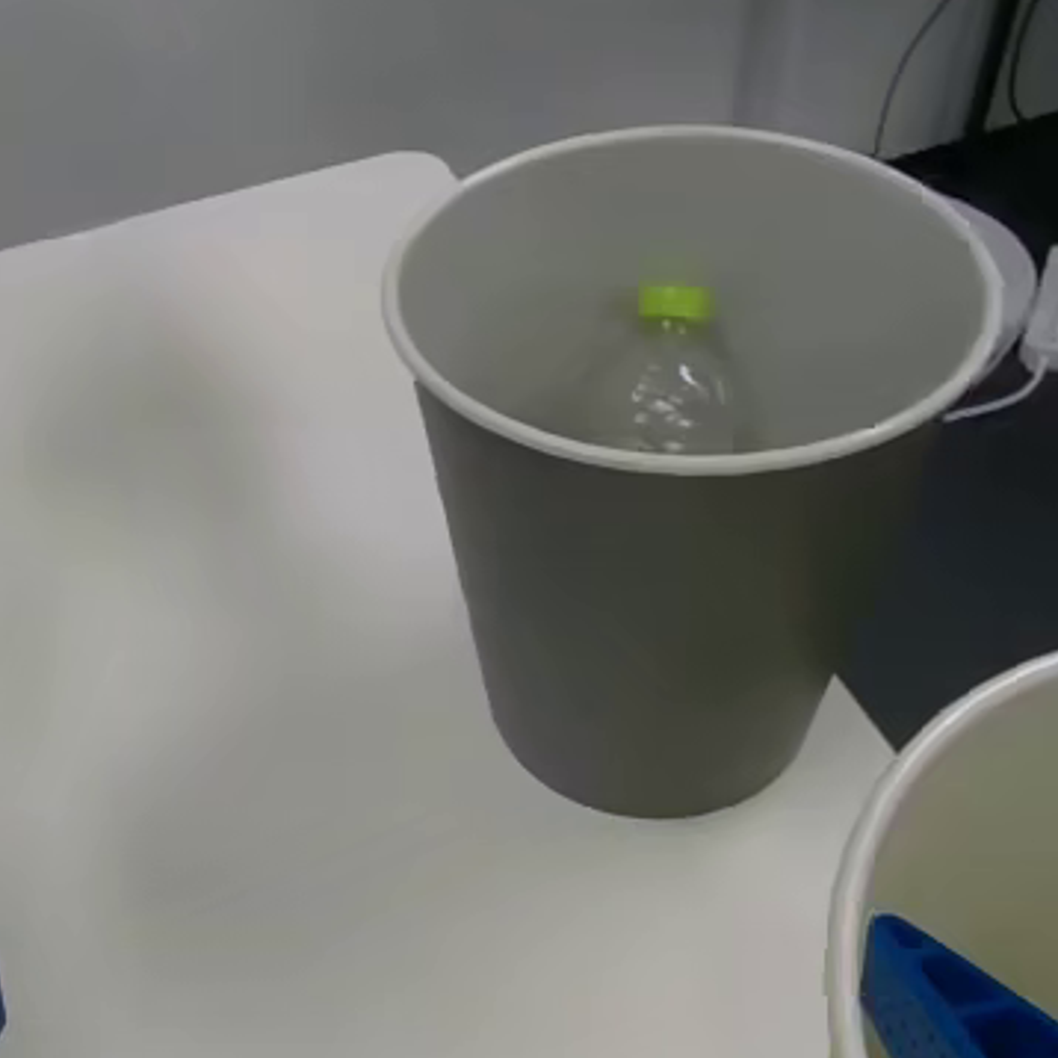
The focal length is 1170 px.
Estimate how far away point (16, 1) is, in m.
1.502
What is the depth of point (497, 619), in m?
0.454
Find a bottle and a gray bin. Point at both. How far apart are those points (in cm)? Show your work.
Bottle: at (672, 376), depth ~ 48.3 cm
Gray bin: at (625, 633), depth ~ 40.8 cm
Offset in the image plane ~ 11.1 cm
Depth offset = 48.3 - 40.8 = 7.5 cm
Straight-line distance = sqrt(offset in the image plane**2 + depth offset**2) = sqrt(11.1**2 + 7.5**2) = 13.4 cm
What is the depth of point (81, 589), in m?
0.649
